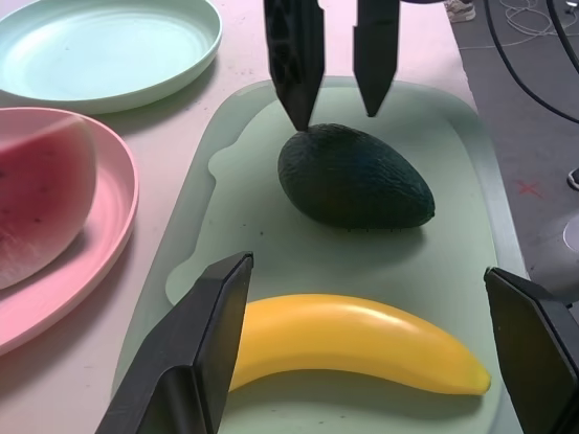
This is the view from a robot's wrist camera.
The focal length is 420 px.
If the red watermelon wedge stays put, which way does the banana go to reach it, right or left?

left

From what you can see, is the avocado narrow enough to fit between fingers opened to 3.6 inches?

yes

Given the location of the avocado at (342, 177), what camera-frame translation (left/right, up/down, forward/back) would bring the red watermelon wedge at (47, 167) to it?

5.7 inches right, 0.1 inches down, 0.8 inches forward

